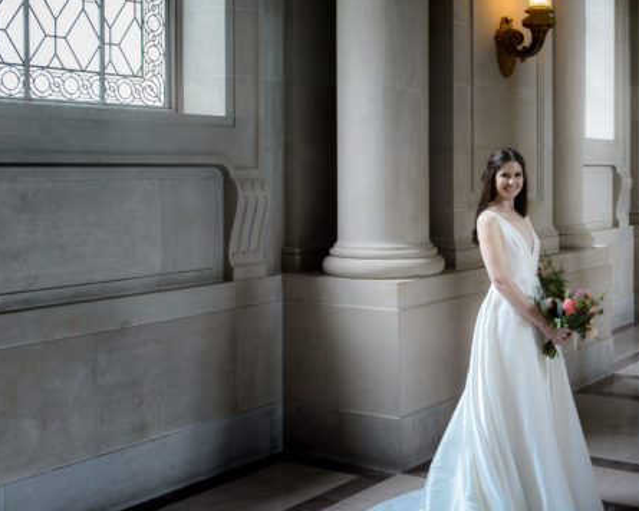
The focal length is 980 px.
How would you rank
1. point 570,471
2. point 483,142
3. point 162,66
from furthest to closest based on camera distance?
point 483,142 → point 162,66 → point 570,471

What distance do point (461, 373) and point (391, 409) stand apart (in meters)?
0.86

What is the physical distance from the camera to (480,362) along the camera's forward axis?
5.23 meters

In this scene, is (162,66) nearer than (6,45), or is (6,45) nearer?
(6,45)

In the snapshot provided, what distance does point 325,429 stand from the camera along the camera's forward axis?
22.1ft

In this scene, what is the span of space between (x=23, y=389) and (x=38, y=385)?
0.09 m

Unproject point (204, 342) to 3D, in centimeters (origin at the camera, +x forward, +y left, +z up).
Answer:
(631, 74, -56)

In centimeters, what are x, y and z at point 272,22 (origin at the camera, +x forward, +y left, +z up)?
(686, 33, 162)

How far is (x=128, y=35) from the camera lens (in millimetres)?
6211

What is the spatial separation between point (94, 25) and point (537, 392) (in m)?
3.39

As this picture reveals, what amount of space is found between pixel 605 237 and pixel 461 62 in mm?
5529

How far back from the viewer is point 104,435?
5653 millimetres

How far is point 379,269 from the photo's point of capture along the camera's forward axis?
6.57m

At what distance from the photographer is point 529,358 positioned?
17.1 ft

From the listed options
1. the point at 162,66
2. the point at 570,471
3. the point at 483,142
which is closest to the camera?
the point at 570,471

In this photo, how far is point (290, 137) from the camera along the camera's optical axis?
6.99m

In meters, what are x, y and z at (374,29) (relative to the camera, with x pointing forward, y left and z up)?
(6.55, -0.36, 1.51)

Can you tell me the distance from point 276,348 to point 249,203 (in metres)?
1.05

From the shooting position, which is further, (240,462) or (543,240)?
(543,240)

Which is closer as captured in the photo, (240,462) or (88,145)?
(88,145)

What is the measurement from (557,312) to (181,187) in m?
2.49

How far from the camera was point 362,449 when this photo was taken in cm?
657

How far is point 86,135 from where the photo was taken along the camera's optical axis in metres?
5.55
